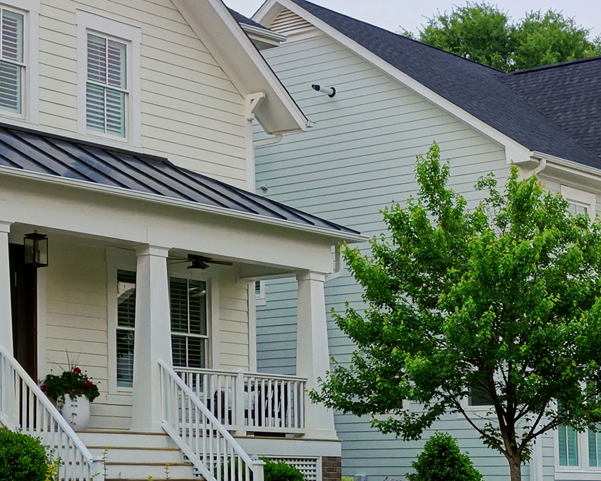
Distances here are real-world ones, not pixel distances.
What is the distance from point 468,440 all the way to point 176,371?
929 cm

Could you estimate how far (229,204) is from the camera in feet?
68.0

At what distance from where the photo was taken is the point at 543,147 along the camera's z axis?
1128 inches

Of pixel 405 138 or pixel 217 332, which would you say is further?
pixel 405 138

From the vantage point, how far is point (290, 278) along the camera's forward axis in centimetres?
2920

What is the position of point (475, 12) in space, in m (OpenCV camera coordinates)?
(6.75, -8.76, 59.37)

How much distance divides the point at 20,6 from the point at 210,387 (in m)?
5.83

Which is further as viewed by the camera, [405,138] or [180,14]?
[405,138]

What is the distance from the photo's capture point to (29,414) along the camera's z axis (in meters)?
17.8

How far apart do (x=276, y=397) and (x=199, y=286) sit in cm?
296

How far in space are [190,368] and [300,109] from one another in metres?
7.26

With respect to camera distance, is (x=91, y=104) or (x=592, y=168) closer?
(x=91, y=104)

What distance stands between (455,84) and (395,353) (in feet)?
40.9

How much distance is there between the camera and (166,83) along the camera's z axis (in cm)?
2323

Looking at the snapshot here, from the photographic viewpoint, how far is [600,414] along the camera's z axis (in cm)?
1935

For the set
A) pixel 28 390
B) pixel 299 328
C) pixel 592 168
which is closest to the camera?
pixel 28 390

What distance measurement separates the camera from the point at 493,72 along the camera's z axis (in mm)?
35791

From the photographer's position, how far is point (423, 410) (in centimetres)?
2808

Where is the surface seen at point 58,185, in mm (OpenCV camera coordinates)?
(-2846, -653, 18427)

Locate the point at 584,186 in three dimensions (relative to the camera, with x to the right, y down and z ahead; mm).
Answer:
(5271, -1008, 28790)

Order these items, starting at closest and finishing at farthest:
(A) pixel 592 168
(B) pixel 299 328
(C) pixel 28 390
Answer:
(C) pixel 28 390 < (B) pixel 299 328 < (A) pixel 592 168

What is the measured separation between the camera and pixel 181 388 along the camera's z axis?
19.3 metres

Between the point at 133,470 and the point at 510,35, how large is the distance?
42844 mm
